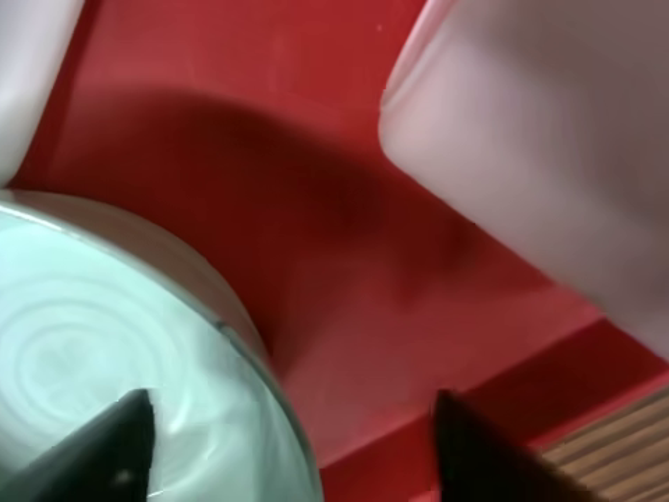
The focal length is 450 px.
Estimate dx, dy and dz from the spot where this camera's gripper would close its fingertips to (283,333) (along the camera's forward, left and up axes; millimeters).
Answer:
(25, 5, 12)

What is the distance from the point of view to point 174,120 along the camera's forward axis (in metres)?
0.099

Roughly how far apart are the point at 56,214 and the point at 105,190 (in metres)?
0.021

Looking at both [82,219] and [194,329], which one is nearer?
[82,219]

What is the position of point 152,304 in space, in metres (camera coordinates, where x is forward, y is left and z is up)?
(0.107, 0.044, -0.013)

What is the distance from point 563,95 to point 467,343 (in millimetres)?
66

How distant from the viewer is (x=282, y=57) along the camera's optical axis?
0.321 ft

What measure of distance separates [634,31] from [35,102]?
0.131m

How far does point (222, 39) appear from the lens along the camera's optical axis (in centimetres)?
9.5

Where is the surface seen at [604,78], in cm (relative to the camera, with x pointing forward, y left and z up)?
(10.5, -6.0, 3.8)

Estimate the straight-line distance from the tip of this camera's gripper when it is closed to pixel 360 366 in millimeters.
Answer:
35

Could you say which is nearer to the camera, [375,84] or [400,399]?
[375,84]

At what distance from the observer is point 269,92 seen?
0.100 m

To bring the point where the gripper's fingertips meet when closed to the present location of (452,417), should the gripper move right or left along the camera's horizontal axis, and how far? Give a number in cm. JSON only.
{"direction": "right", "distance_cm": 3.3}

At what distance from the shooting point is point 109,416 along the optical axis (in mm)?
79

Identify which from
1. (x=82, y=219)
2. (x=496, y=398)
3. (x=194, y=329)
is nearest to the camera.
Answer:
(x=82, y=219)

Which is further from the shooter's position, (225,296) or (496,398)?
(496,398)

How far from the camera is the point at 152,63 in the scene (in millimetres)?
94

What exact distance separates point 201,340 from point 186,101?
2.26 inches

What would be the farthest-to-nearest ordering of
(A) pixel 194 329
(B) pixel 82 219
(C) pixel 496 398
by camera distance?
(C) pixel 496 398, (A) pixel 194 329, (B) pixel 82 219

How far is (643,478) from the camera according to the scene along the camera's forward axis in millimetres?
153

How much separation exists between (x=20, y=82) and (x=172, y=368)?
0.074 m

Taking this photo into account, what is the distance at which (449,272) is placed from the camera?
120 mm

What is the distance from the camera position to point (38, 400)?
0.113m

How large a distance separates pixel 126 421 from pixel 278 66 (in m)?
0.080

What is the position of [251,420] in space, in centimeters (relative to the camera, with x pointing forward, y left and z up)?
(11.9, 2.2, -4.5)

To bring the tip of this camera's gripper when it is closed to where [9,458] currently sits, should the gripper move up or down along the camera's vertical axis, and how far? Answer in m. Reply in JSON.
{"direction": "down", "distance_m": 0.023}
